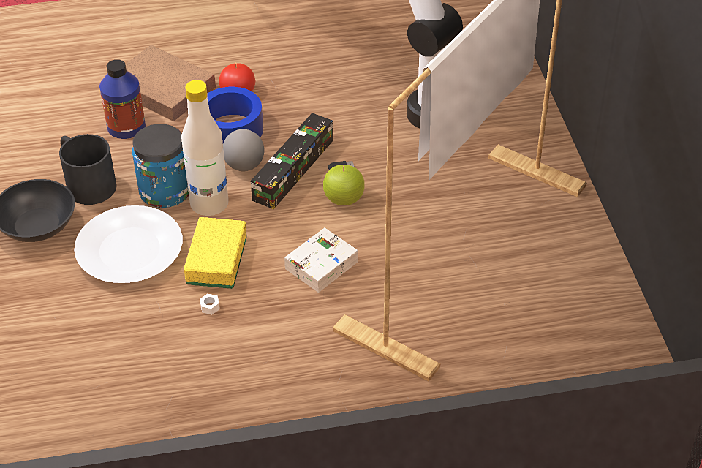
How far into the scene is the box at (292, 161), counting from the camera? 2.02 m
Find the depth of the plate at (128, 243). 1.95 m
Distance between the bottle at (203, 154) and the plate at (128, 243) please 0.18 m
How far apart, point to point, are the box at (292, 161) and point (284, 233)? 0.12 m
